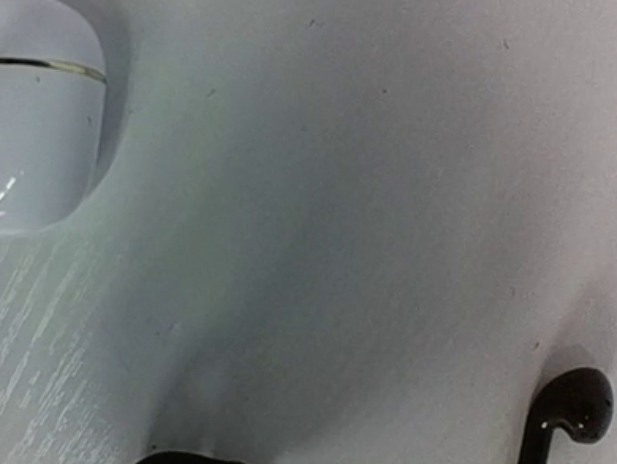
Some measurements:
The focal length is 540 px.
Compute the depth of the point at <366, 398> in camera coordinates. 10.3 cm
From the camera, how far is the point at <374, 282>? 10.2 cm
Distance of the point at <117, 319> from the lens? 9.9 cm
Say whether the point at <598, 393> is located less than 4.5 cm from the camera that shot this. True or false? false
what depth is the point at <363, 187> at 10.1 cm
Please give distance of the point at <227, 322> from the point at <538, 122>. 7.3 cm
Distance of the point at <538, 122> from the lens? 10.3 cm
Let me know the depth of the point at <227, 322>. 10.0 cm
